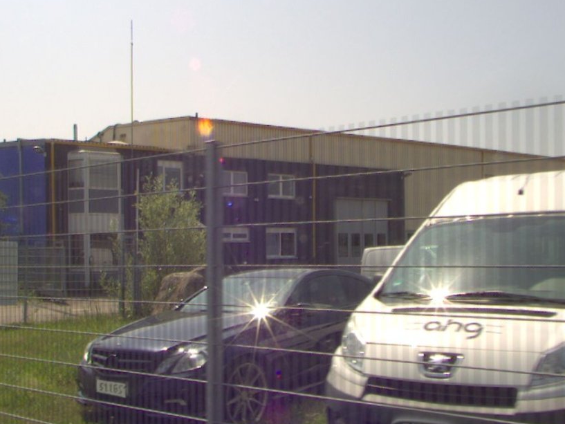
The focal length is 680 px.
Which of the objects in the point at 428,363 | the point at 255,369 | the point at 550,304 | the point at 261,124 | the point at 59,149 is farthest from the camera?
the point at 261,124

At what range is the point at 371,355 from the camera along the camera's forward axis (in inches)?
167

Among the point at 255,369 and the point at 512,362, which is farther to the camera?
the point at 255,369

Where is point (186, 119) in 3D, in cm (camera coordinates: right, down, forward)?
(-500, -453, 3491)

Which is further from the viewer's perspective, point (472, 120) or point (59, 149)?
point (59, 149)

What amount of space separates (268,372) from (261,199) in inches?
1208

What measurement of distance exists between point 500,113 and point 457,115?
17cm

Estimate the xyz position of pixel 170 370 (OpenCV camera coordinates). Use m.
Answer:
(-0.96, 1.30, 5.68)

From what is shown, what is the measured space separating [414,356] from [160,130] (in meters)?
34.5

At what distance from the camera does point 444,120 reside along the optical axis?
2892 millimetres

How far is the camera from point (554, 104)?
266cm

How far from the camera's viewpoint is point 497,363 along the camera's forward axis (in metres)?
3.77

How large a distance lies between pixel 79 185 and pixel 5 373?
1103 inches

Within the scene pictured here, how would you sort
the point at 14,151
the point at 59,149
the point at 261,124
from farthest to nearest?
1. the point at 261,124
2. the point at 14,151
3. the point at 59,149

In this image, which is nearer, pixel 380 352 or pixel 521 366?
pixel 521 366

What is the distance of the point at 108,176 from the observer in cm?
3087

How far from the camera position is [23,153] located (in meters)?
32.9

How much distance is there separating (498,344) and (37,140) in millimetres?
30090

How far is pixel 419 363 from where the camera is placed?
400cm

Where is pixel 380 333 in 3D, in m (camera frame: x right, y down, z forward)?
(0.63, 0.76, 4.38)

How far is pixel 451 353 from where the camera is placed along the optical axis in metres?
3.96

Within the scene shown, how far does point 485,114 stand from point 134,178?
30.6 meters

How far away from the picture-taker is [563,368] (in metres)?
3.92
